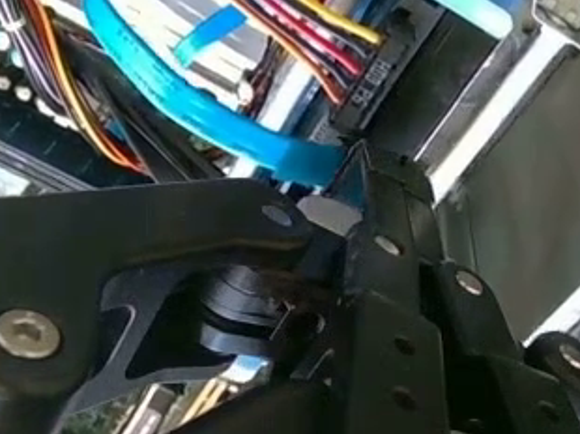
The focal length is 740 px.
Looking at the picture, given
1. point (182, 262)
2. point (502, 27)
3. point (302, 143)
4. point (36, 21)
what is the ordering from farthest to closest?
point (36, 21) → point (302, 143) → point (502, 27) → point (182, 262)

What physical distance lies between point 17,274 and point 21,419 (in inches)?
0.69

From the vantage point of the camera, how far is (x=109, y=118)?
0.914ft

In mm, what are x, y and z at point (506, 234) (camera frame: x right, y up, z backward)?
(79, -6, -267)

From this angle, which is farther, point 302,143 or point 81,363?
point 302,143

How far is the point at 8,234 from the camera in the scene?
0.088m

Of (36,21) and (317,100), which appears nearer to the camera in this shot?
(317,100)

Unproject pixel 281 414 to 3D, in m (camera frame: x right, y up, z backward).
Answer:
(-0.001, -0.022, -0.084)

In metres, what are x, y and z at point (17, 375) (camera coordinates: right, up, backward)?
(-0.026, -0.015, -0.072)

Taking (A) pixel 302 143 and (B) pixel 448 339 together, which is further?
(A) pixel 302 143

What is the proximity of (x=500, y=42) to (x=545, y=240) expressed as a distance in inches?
4.16

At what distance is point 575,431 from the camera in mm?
91

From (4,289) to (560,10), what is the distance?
0.116 m

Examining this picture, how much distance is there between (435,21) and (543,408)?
8.4cm

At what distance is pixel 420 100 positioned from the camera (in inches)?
6.26

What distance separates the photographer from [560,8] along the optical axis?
14.4 centimetres

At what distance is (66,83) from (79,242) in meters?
0.182

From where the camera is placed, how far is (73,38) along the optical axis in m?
0.265

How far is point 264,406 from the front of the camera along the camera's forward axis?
0.274ft

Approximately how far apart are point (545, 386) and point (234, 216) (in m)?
0.050

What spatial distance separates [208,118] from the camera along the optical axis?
0.158 metres

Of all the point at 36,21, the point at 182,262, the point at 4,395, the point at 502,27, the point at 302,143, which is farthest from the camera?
the point at 36,21

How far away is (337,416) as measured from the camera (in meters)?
0.081
